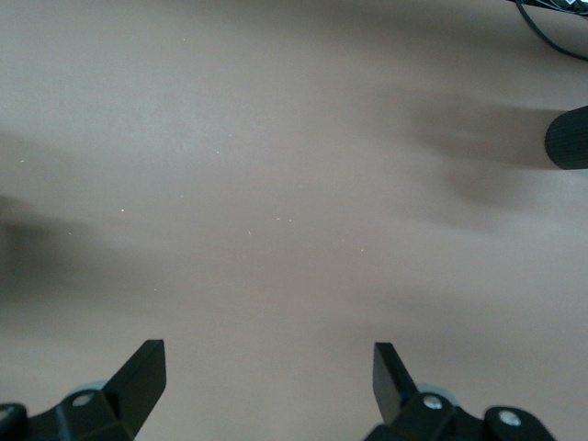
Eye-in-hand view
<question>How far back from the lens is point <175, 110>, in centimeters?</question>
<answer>59 cm</answer>
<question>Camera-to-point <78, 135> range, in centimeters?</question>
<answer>59 cm</answer>
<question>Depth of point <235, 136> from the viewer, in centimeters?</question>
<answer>59 cm</answer>
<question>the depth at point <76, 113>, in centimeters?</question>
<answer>59 cm</answer>
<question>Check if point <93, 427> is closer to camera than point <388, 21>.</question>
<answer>yes</answer>
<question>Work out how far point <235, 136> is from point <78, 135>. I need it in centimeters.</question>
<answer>27 cm</answer>
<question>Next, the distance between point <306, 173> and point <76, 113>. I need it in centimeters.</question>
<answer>40 cm</answer>
